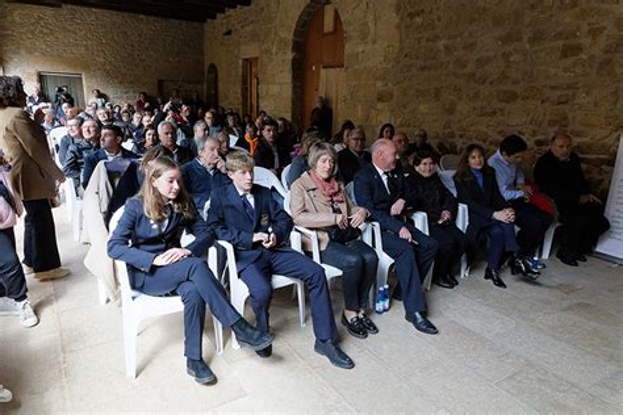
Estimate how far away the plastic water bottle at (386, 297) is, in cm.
282.0
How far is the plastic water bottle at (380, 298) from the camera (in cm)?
280.7
